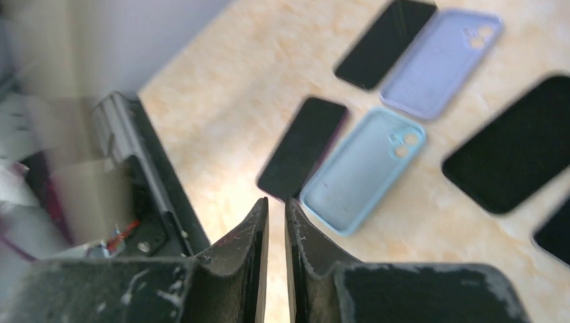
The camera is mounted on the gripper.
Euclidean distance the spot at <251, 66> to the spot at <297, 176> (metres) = 0.230
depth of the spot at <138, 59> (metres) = 0.623
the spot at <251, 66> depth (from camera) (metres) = 0.489
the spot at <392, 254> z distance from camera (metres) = 0.293
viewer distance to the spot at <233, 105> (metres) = 0.472
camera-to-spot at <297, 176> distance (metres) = 0.364
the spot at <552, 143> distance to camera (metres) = 0.270
